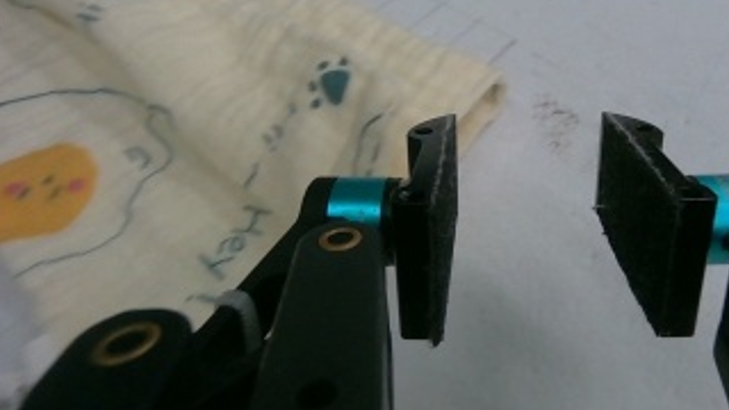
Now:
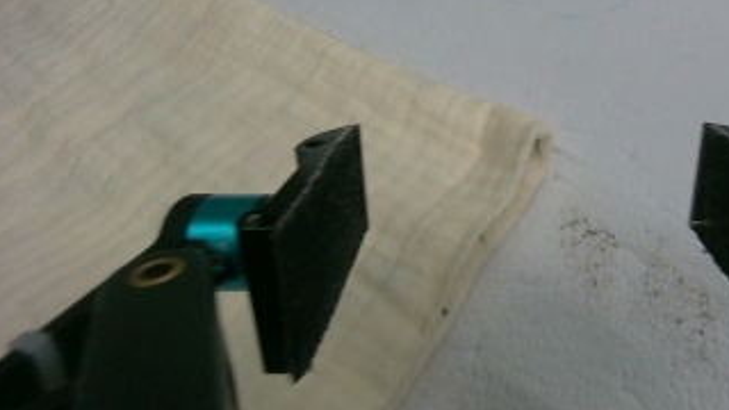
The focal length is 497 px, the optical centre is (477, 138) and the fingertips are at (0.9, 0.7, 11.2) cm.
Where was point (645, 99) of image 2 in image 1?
[612, 29]
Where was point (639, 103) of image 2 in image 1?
[606, 31]
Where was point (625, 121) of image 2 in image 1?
[594, 42]
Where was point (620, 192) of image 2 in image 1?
[585, 88]
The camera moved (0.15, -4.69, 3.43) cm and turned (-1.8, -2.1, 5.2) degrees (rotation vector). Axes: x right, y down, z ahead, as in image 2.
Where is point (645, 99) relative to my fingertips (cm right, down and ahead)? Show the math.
In image 1: (612, 29)
Lens distortion: small
With the camera's turn undone = (612, 29) rotated by (1.8, 2.1, -5.2) degrees = (621, -2)
Shift in y = -2 - 99 = -101 px
Pixels from centre = -2 - 138 = -140 px
Depth = (focal length * move down - pixels from centre * move ahead) / shift = (497 * (-4.69) - (-140) * 3.43) / (-101) = (-2330.93 - (-480.2)) / (-101) = -1850.73 / (-101) = 18.3 cm
Right of the camera = (x - centre x) * depth / focal length = (645 - 477) * 18.3 / 497 = 6.2 cm
Down from the camera = (y - centre y) * depth / focal length = (99 - 138) * 18.3 / 497 = -1.4 cm
From the fingertips = (right, down, depth) - fingertips = (6.2, -1.4, 18.3) - (0.9, 0.7, 11.2) = (5.3, -2.1, 7.1) cm
Between the fingers? no
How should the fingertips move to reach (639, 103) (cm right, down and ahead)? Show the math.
In image 1: (606, 31)
Lens distortion: small
With the camera's turn undone = (606, 31) rotated by (1.8, 2.1, -5.2) degrees = (616, 1)
Shift in y = 1 - 103 = -102 px
Pixels from centre = 1 - 138 = -137 px
Depth = (focal length * move down - pixels from centre * move ahead) / shift = (497 * (-4.69) - (-137) * 3.43) / (-102) = (-2330.93 - (-469.91)) / (-102) = -1861.02 / (-102) = 18.2 cm
Right of the camera = (x - centre x) * depth / focal length = (639 - 477) * 18.2 / 497 = 5.9 cm
Down from the camera = (y - centre y) * depth / focal length = (103 - 138) * 18.2 / 497 = -1.3 cm
From the fingertips = (right, down, depth) - fingertips = (5.9, -1.3, 18.2) - (0.9, 0.7, 11.2) = (5.0, -2.0, 7.0) cm
Between the fingers? no
